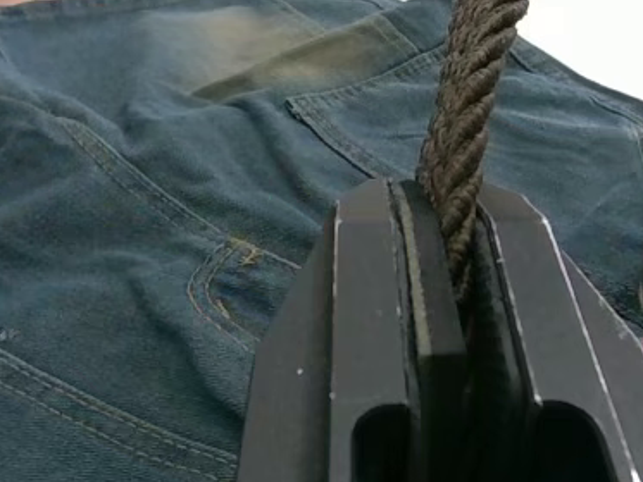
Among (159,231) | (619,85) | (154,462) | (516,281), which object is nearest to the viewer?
(516,281)

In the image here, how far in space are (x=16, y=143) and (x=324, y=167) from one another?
142 millimetres

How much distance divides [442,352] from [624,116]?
346 millimetres

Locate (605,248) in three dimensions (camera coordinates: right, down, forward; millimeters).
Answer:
(116, 3, 265)

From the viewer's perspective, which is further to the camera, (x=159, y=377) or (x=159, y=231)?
(x=159, y=231)

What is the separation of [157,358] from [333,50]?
241 mm

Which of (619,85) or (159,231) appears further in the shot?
(619,85)

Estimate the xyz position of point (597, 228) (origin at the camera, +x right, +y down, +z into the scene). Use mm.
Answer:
(118, -5, 277)

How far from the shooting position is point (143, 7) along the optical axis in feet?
1.66

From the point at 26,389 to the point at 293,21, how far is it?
13.30 inches

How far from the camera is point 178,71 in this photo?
0.41 meters

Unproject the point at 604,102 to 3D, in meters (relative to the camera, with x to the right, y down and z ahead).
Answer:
(0.164, -0.080, 0.371)

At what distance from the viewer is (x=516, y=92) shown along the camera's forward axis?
37.6 centimetres

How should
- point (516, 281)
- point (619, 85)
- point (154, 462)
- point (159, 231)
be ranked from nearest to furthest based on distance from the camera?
point (516, 281)
point (154, 462)
point (159, 231)
point (619, 85)

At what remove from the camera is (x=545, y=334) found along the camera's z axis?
0.06 m

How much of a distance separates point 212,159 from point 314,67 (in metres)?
0.12

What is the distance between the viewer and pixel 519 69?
40.7 centimetres

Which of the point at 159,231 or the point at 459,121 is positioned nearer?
the point at 459,121

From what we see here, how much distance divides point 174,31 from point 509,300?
44.1 centimetres

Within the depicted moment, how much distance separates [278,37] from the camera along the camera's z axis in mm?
457

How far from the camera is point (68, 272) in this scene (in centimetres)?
27.0

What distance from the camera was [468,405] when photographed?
0.215 ft

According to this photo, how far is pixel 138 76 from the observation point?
400mm
